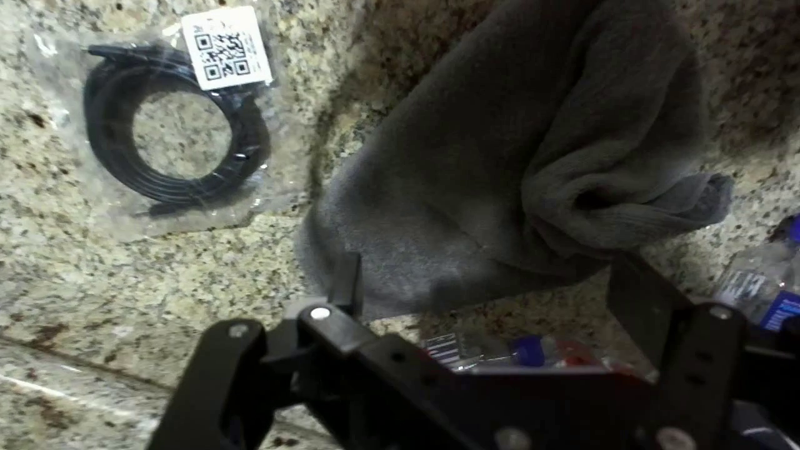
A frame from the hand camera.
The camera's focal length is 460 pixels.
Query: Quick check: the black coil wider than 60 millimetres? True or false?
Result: True
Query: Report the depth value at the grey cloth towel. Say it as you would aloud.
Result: Three hundred sixty-three millimetres
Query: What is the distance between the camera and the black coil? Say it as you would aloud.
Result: Three hundred twenty-nine millimetres
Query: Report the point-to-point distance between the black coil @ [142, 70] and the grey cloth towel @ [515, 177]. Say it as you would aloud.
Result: Two hundred eighty-seven millimetres
